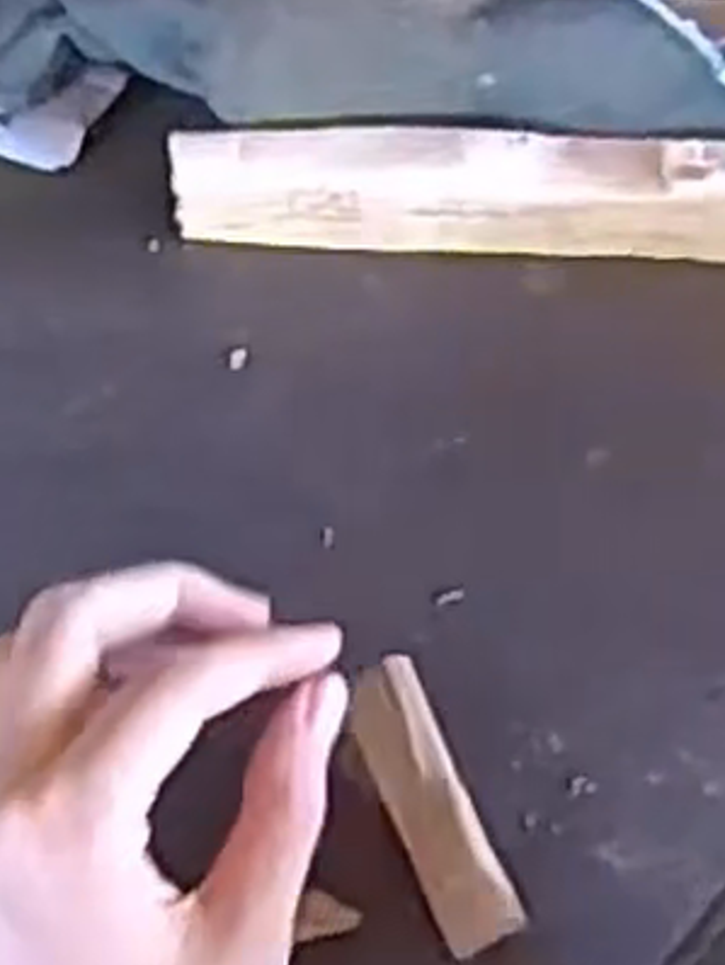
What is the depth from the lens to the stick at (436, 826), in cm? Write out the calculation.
Edges: (365, 668), (492, 949)
Physical size parallel to the image plane ≈ 7.0 cm
Size in the image = √((492 - 365)² + (949 - 668)²) = 308 px
Focal length ≈ 1730 px
Distance from the camera = focal length · physical size / size in the image = 1730 · 7.0 / 308 = 39.3 cm
